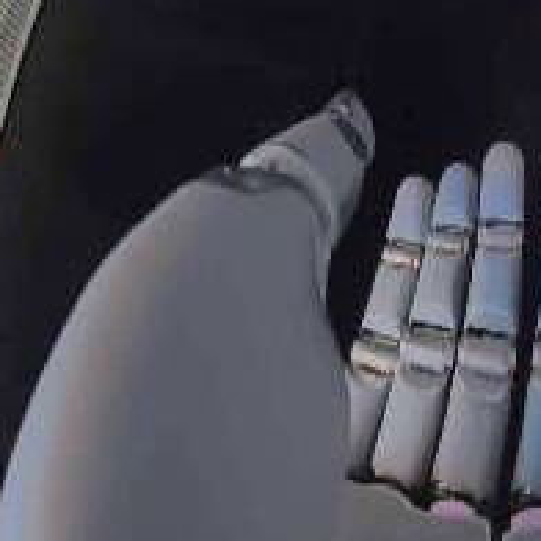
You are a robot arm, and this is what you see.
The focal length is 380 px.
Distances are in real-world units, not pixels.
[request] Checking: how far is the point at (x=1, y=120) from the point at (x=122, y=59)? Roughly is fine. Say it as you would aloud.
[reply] five hundred seventy-two millimetres
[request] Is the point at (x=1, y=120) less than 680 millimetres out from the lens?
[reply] nope
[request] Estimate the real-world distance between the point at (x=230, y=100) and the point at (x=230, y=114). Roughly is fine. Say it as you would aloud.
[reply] twenty-six millimetres
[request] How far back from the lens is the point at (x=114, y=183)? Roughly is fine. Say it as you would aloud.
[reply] seven hundred fifty-one millimetres
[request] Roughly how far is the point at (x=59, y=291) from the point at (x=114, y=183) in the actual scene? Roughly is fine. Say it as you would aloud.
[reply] two hundred thirty-five millimetres
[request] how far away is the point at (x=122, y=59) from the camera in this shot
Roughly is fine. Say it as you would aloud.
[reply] eight hundred thirty-two millimetres
